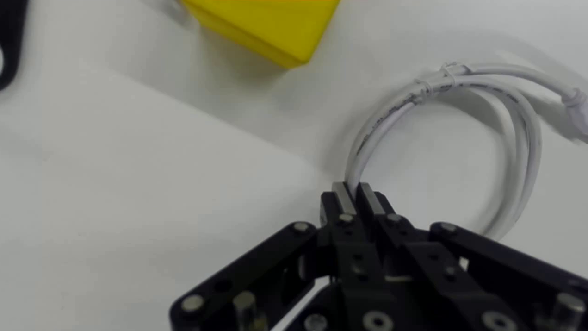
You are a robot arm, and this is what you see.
Which has the larger depth value, the spot at pixel (123,253) or the yellow block seen at (275,27)?
The spot at pixel (123,253), I'd say.
Could you estimate how far the spot at pixel (501,195) is from the camera?
The depth is 20.1 centimeters.
Seen from the camera, which is farther off, the spot at pixel (68,142) or the spot at pixel (213,268)?
I'd go with the spot at pixel (213,268).
Does the camera see the spot at pixel (471,218) from a shorter distance than the spot at pixel (92,213)?
No.
Please determine how far apart the yellow block seen at (275,27) and the spot at pixel (123,253) are.
Roughly 14.9 centimeters.
Is the gap between the camera and the spot at pixel (272,160) smaller than 33 centimeters?
Yes.
dist the spot at pixel (501,195) to the spot at pixel (68,142)?
About 24.9 centimeters, straight-line.
